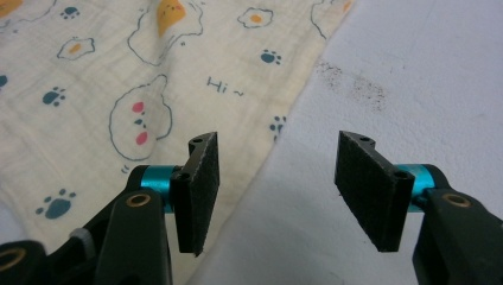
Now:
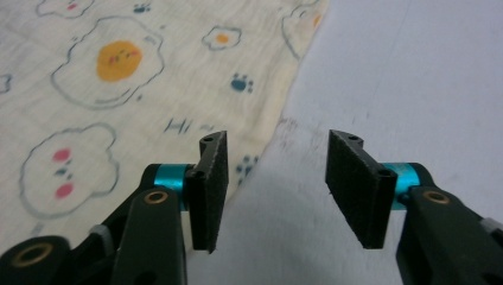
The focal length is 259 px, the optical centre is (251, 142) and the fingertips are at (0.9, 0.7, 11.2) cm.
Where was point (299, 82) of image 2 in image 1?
[339, 43]
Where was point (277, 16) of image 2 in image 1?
[308, 2]
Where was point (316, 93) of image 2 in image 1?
[356, 50]
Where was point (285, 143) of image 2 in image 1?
[332, 83]
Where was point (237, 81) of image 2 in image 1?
[267, 55]
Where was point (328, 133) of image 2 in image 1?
[369, 78]
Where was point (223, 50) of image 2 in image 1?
[256, 28]
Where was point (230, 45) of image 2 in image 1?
[263, 25]
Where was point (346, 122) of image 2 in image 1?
[385, 72]
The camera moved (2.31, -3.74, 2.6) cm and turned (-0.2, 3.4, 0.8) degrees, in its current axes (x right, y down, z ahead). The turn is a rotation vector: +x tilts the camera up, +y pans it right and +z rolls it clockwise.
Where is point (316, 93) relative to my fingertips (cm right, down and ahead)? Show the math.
Match in image 1: (356, 50)
Lens distortion: small
Without the rotation = (356, 50) rotated by (0.2, -3.4, -0.8) degrees = (337, 50)
Parallax in y = 50 - 93 = -43 px
Pixels from centre = 50 - 142 = -92 px
Depth = (focal length * move down - pixels from centre * move ahead) / parallax = (259 * (-3.74) - (-92) * 2.6) / (-43) = (-968.66 - (-239.2)) / (-43) = -729.46 / (-43) = 17.0 cm
Right of the camera = (x - centre x) * depth / focal length = (316 - 251) * 17.0 / 259 = 4.3 cm
Down from the camera = (y - centre y) * depth / focal length = (93 - 142) * 17.0 / 259 = -3.2 cm
Offset = (right, down, depth) - fingertips = (4.3, -3.2, 17.0) - (0.9, 0.7, 11.2) = (3.4, -3.9, 5.8) cm
Would closing now pinch that exact spot? no
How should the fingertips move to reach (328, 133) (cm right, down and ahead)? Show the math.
Match in image 1: (369, 78)
Lens distortion: small
Without the rotation = (369, 78) rotated by (0.2, -3.4, -0.8) degrees = (350, 77)
Parallax in y = 77 - 133 = -56 px
Pixels from centre = 77 - 142 = -65 px
Depth = (focal length * move down - pixels from centre * move ahead) / parallax = (259 * (-3.74) - (-65) * 2.6) / (-56) = (-968.66 - (-169)) / (-56) = -799.66 / (-56) = 14.3 cm
Right of the camera = (x - centre x) * depth / focal length = (328 - 251) * 14.3 / 259 = 4.3 cm
Down from the camera = (y - centre y) * depth / focal length = (133 - 142) * 14.3 / 259 = -0.5 cm
Offset = (right, down, depth) - fingertips = (4.3, -0.5, 14.3) - (0.9, 0.7, 11.2) = (3.4, -1.2, 3.1) cm
Would closing now pinch that exact spot? no
